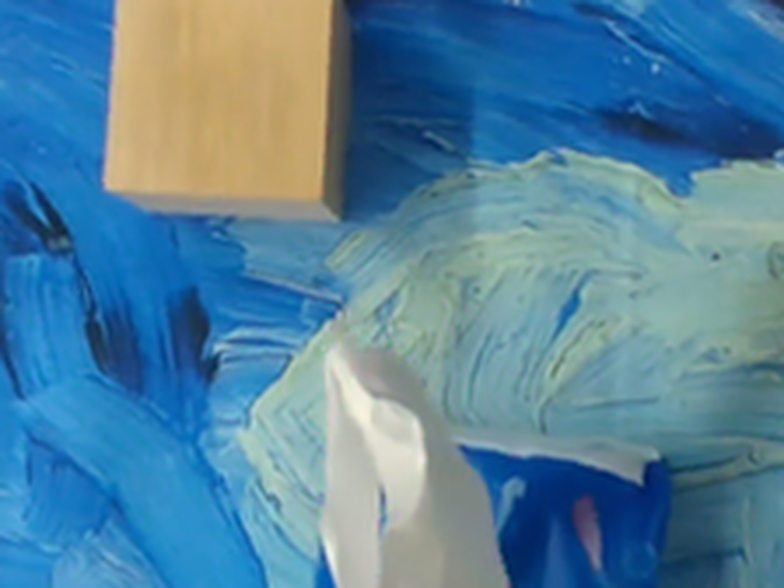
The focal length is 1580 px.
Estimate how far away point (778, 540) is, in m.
0.46
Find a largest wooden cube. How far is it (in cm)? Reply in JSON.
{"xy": [225, 99], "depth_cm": 41.6}
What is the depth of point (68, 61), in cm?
47.3
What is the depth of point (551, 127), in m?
0.47
